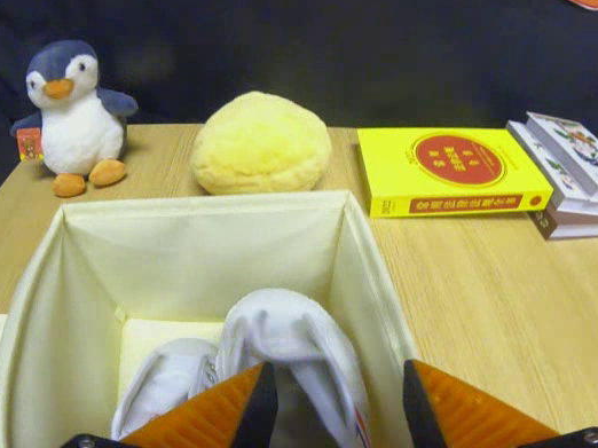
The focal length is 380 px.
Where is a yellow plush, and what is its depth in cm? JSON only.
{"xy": [261, 147], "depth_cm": 38.4}
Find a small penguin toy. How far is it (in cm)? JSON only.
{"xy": [83, 112], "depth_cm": 37.4}
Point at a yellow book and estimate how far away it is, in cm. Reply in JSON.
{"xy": [440, 170], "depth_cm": 48.1}
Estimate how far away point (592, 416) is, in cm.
26.3
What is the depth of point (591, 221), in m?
0.481
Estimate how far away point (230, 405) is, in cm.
10.6
